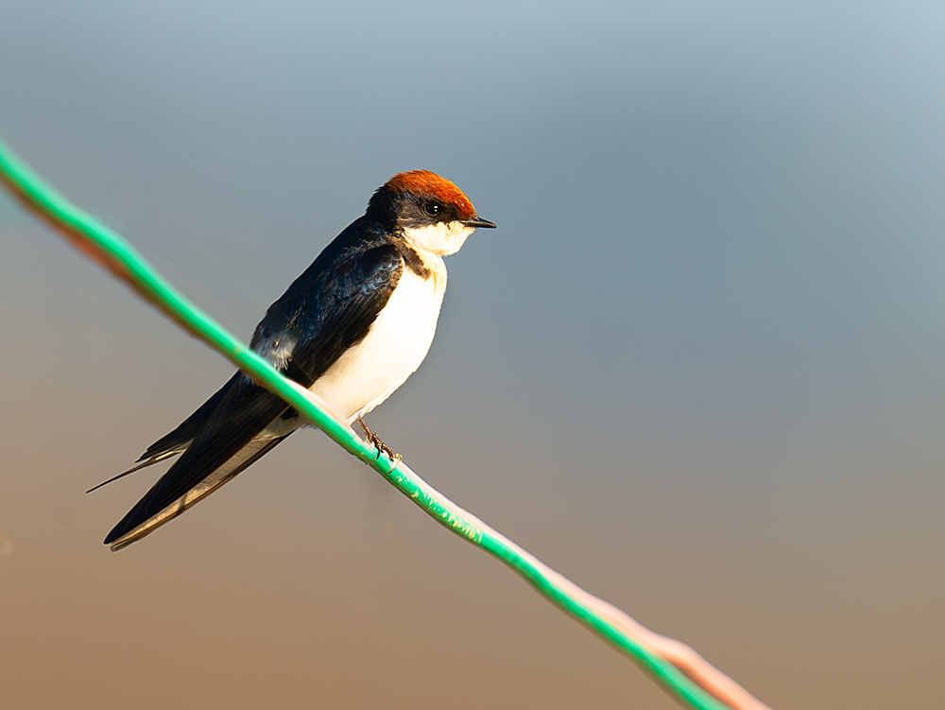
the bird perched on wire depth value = 32.5 cm
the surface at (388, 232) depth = 35.1 cm
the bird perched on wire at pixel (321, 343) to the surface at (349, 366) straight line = 1.1 cm
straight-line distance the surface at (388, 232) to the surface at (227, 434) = 8.5 cm
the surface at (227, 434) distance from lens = 29.2 cm
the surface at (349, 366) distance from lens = 33.1 cm
